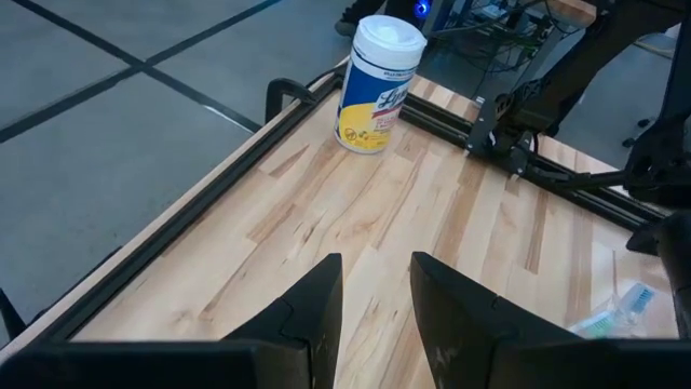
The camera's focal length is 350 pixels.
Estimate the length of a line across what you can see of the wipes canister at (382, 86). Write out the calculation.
Physical size ~ 10.2 cm
Endpoints: (346, 73), (405, 95)
Apparent size = sqrt((405 - 346)**2 + (95 - 73)**2) = 63 px
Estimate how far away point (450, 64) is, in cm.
254.2
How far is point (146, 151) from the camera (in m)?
1.641
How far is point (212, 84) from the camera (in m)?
2.032
